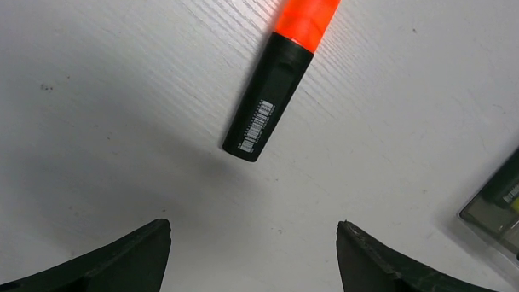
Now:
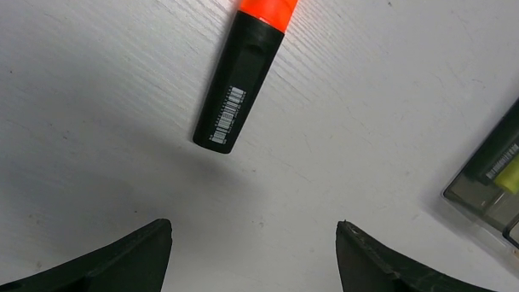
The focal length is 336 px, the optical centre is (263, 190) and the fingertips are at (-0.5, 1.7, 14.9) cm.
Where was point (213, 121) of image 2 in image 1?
[243, 131]
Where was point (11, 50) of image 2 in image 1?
[70, 59]
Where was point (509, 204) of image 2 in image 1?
out of view
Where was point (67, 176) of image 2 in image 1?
[107, 173]
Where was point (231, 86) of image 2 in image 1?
[262, 100]
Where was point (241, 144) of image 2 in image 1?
[266, 154]
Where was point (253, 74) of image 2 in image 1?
[283, 90]
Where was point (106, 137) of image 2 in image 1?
[144, 140]
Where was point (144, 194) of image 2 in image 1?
[172, 195]
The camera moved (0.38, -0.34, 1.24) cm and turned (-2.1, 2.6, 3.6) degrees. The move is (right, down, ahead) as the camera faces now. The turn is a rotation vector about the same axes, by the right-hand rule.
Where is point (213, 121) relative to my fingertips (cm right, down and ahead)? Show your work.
Match in image 1: (243, 131)
Lens distortion: small
Corrected for the turn = (243, 131) rotated by (2.1, -2.6, -3.6) degrees = (223, 120)
Disparity in x = 223 - 213 = 10 px
Pixels from centre = 223 - 263 = -40 px
Depth = (focal length * move right - pixels from centre * move ahead) / disparity = (336 * 0.38 - (-40) * 1.24) / 10 = (127.68 - (-49.6)) / 10 = 177.28 / 10 = 17.7 cm
Right of the camera = (x - centre x) * depth / focal length = (213 - 263) * 17.7 / 336 = -2.6 cm
Down from the camera = (y - centre y) * depth / focal length = (121 - 190) * 17.7 / 336 = -3.6 cm
From the fingertips = (right, down, depth) - fingertips = (-2.6, -3.6, 17.7) - (-0.5, 1.7, 14.9) = (-2.1, -5.3, 2.8) cm
If I closed now, would that point be between the fingertips? no
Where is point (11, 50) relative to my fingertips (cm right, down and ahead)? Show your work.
Match in image 1: (70, 59)
Lens distortion: small
Corrected for the turn = (70, 59) rotated by (2.1, -2.6, -3.6) degrees = (37, 54)
Disparity in x = 37 - 11 = 26 px
Pixels from centre = 37 - 263 = -226 px
Depth = (focal length * move right - pixels from centre * move ahead) / disparity = (336 * 0.38 - (-226) * 1.24) / 26 = (127.68 - (-280.24)) / 26 = 407.92 / 26 = 15.7 cm
Right of the camera ~ -12.0 cm
Down from the camera ~ -6.6 cm
From the fingertips = (right, down, depth) - fingertips = (-12.0, -6.6, 15.7) - (-0.5, 1.7, 14.9) = (-11.5, -8.3, 0.8) cm
If I closed now, would that point be between the fingertips? no
